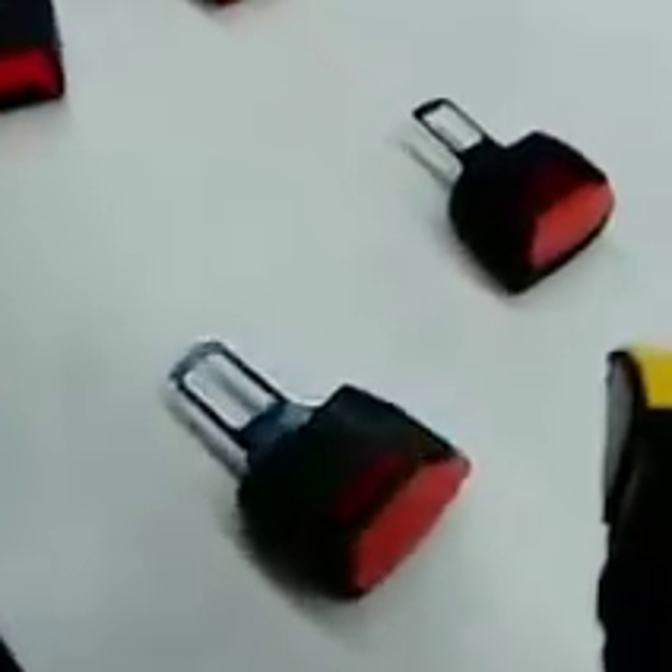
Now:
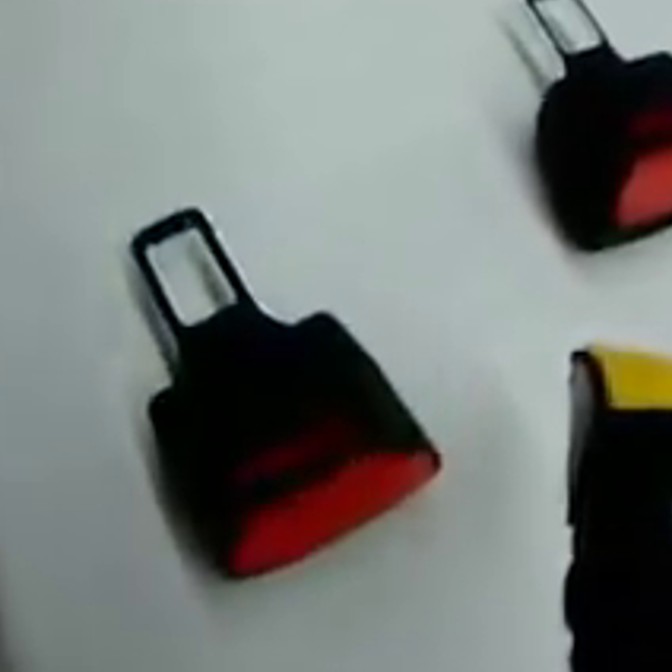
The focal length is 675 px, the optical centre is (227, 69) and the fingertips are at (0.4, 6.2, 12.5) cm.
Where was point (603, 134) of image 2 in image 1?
[508, 205]
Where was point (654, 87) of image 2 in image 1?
[535, 160]
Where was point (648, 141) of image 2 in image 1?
[542, 201]
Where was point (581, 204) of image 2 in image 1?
[503, 261]
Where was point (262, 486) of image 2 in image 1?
[357, 513]
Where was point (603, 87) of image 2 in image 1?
[496, 170]
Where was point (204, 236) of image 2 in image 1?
[226, 357]
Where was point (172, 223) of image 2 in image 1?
[196, 355]
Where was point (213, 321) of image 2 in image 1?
[258, 419]
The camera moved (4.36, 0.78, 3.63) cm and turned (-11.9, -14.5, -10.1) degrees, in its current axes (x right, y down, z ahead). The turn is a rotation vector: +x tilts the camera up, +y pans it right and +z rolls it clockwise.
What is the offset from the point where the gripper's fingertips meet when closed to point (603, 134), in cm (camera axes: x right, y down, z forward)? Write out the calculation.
In image 1: (508, 205)
Lens distortion: too large to triangulate
Depth by eye ≈ 15.1 cm
Right of the camera ≈ 9.5 cm
Down from the camera ≈ 1.7 cm
Offset = (right, down, depth) − fingertips = (9.5, 1.7, 15.1) − (0.4, 6.2, 12.5) = (9.1, -4.5, 2.6) cm
Is that point where the fingertips would close? no
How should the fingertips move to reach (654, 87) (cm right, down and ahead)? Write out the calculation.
In image 1: (535, 160)
Lens distortion: too large to triangulate
Depth by eye ≈ 15.5 cm
Right of the camera ≈ 11.5 cm
Down from the camera ≈ 0.5 cm
Offset = (right, down, depth) − fingertips = (11.5, 0.5, 15.5) − (0.4, 6.2, 12.5) = (11.1, -5.7, 3.0) cm
Is that point where the fingertips would close? no
